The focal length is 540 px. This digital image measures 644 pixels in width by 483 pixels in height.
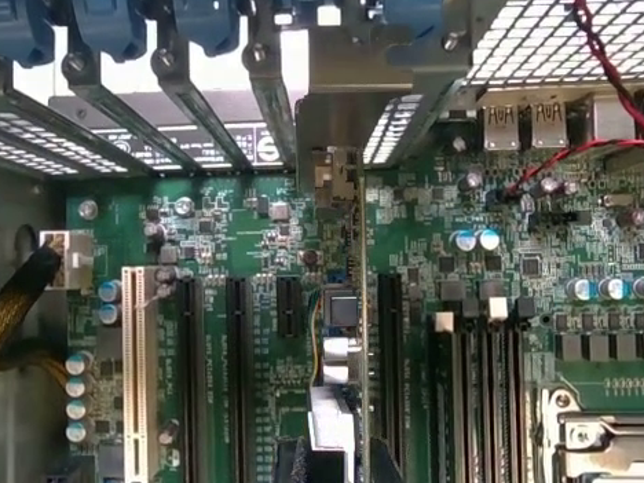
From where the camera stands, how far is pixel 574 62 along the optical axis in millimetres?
173

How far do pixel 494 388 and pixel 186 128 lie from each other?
0.154 metres

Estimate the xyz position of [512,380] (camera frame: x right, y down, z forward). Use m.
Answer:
(0.075, 0.055, 0.216)

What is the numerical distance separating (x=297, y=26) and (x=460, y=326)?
0.134 m

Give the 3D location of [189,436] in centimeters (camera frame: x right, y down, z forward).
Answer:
(-5.5, 8.1, 21.9)

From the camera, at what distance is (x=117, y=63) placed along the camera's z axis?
11.5cm

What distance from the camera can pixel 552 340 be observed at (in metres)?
0.222

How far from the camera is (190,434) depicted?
219mm

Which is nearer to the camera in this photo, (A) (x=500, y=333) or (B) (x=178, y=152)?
(B) (x=178, y=152)

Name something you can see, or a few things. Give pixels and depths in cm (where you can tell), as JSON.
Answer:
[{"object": "green motherboard", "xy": [251, 220], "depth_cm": 22.6}, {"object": "gpu", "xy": [341, 315]}, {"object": "red wire", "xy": [621, 97]}]

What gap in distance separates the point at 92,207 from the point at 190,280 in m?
0.054

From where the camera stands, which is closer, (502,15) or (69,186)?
(502,15)

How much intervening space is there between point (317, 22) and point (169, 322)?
0.484ft

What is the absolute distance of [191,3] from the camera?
0.339ft

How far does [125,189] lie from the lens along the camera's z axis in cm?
22.7

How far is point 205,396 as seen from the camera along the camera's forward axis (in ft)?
0.725

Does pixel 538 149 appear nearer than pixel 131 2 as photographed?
No

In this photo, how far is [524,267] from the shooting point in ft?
0.731
